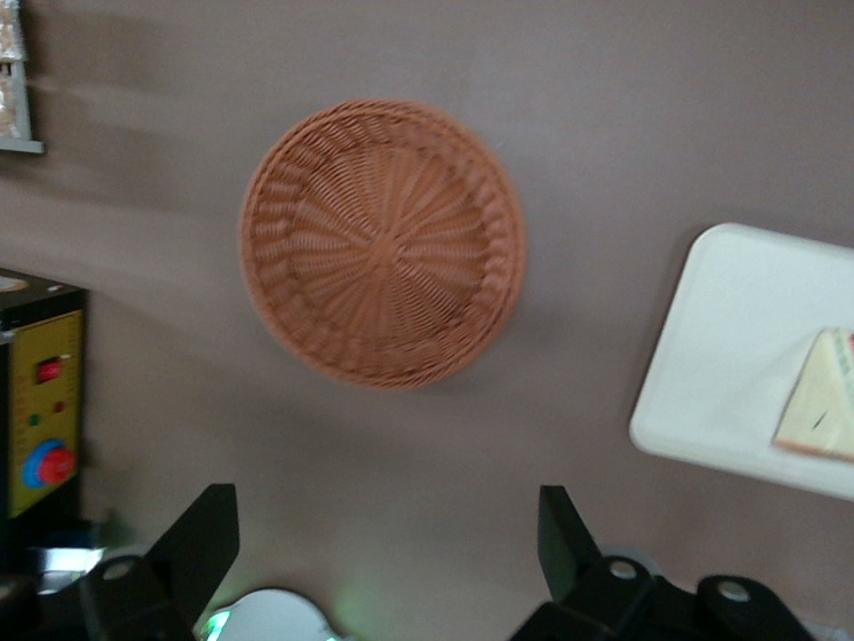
Operator: From the wrist camera view, how far is the basket near <383, 230> from the fingertips?
A. 117.1 cm
B. 43.2 cm
C. 71.1 cm
Robot: B
